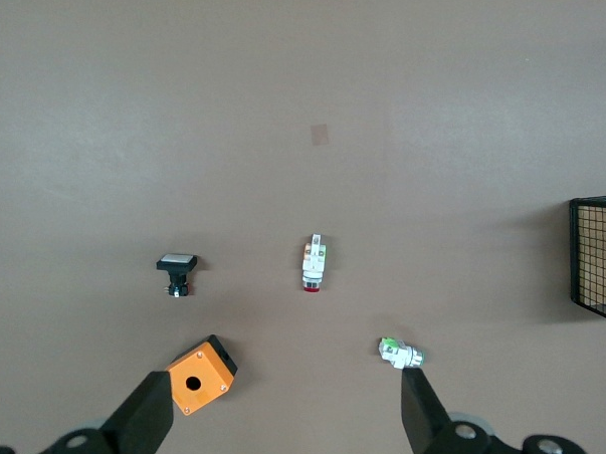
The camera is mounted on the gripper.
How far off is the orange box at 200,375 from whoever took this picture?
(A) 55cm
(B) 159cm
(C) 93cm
(A)
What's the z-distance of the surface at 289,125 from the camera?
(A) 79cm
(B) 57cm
(B)
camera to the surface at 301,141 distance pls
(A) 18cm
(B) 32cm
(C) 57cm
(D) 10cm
(C)
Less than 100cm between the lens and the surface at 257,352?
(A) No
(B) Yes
(B)
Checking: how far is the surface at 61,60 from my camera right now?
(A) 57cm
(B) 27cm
(A)
